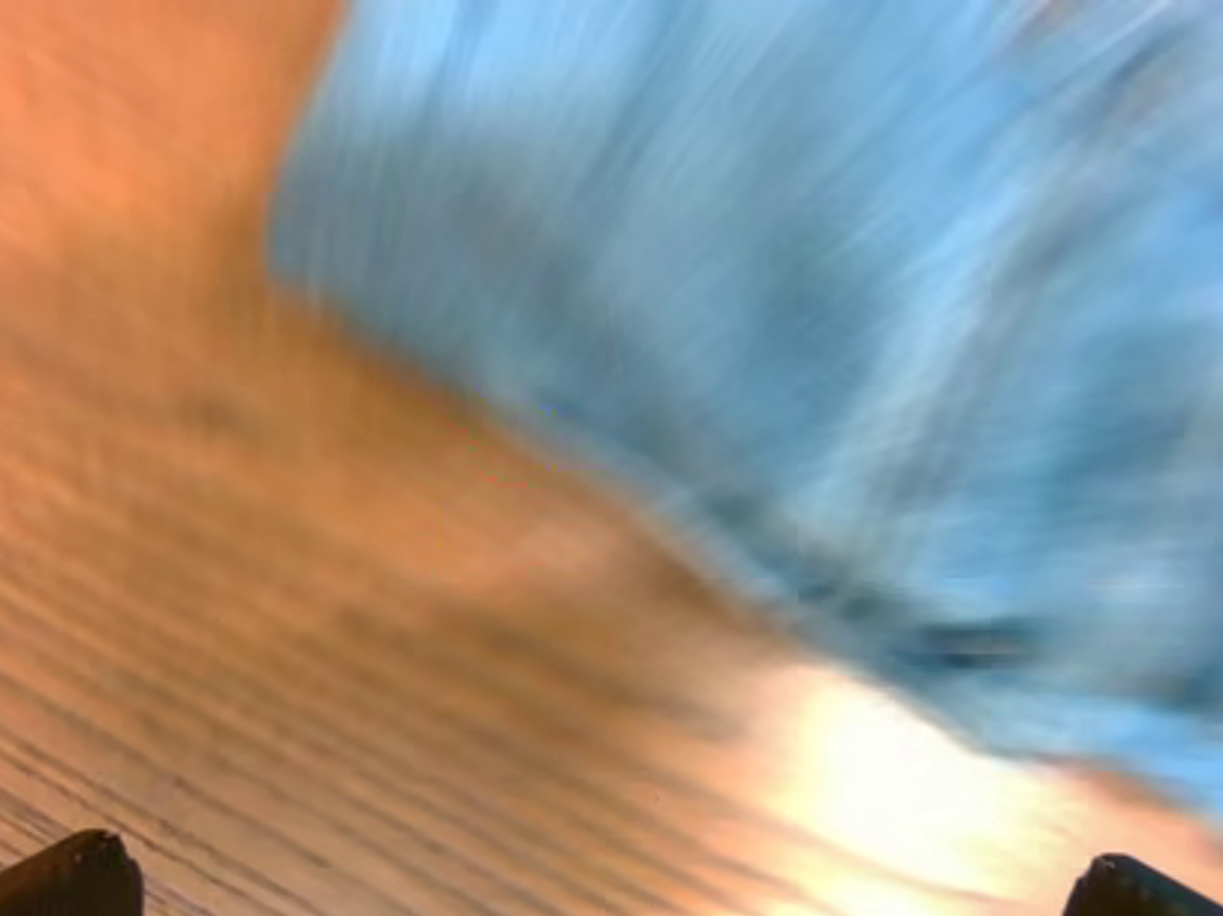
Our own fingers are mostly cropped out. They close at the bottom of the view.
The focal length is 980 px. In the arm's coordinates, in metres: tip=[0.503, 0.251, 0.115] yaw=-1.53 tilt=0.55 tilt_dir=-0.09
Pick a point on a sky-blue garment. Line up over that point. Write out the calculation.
Sky-blue garment: at (1031, 302)
Spot straight below the gripper: (559, 744)
Gap right in the image: about 0.110 m
Gap up in the image: about 0.104 m
Image right, in the arm's axes = (cos(yaw), sin(yaw)) = (cos(-1.53), sin(-1.53)) = (0.041, -0.999)
Image up, in the arm's axes = (-sin(yaw), cos(yaw)) = (0.999, 0.041)
Move = gap right * image right + gap up * image up = 0.110 * (0.041, -0.999) + 0.104 * (0.999, 0.041) = (0.108, -0.106) m
Target = tip + move = (0.503, 0.251) + (0.108, -0.106) = (0.611, 0.145) m
Distance to move = sqrt(0.108^2 + (-0.106)^2) = 0.151 m
Lined up to begin with (within 0.02 m)? 0.151 >= 0.02, so no
